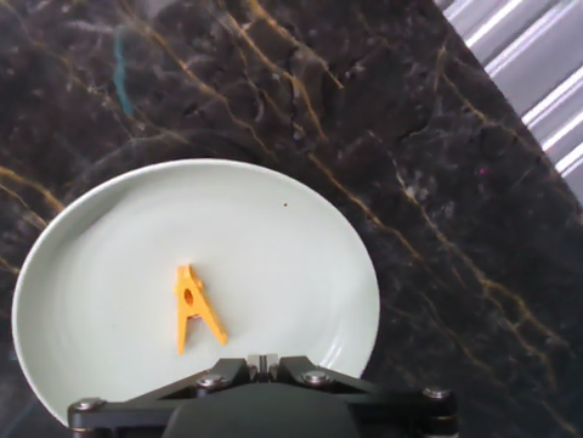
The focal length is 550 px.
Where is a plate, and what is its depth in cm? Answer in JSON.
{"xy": [219, 214], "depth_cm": 30.3}
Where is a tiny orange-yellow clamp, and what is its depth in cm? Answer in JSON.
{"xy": [194, 305], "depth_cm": 31.4}
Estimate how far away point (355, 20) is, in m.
0.274
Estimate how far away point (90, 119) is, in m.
0.278
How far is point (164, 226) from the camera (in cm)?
30.2
